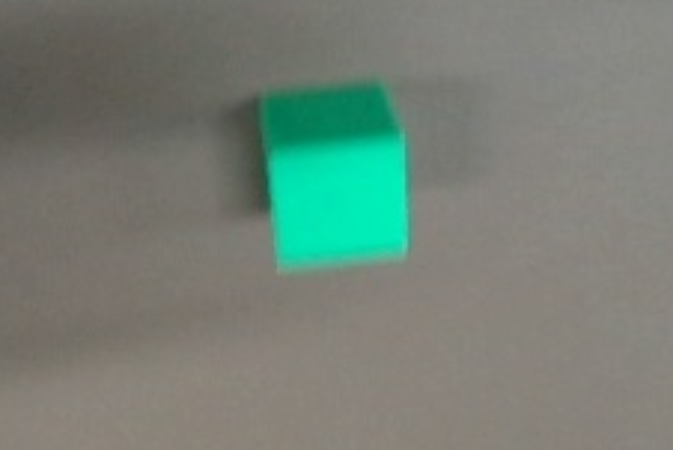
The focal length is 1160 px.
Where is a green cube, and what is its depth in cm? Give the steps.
Position in the image: (332, 141)
Edges: (329, 90), (347, 262)
Size in pixels = √((347 − 329)² + (262 − 90)²) = 173 px
Actual size ≈ 4.8 cm
Distance = focal length × actual size / size in pixels = 1160 × 4.8 / 173 = 32.2 cm
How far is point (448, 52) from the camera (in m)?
0.327
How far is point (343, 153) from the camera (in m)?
0.301
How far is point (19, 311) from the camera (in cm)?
36.0
